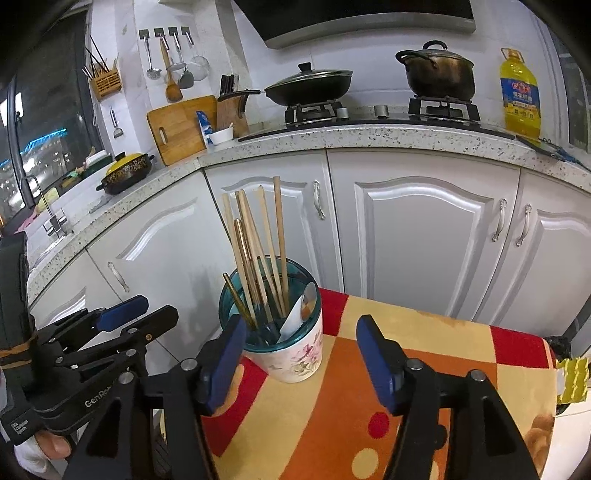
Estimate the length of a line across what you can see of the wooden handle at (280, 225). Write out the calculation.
True span: about 17.2 cm
Endpoints: (276, 176), (287, 310)
Span in pixels = sqrt((287 - 276)^2 + (310 - 176)^2) = 134 px
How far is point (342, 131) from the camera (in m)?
0.401
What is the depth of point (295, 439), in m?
0.221
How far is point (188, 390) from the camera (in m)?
0.065
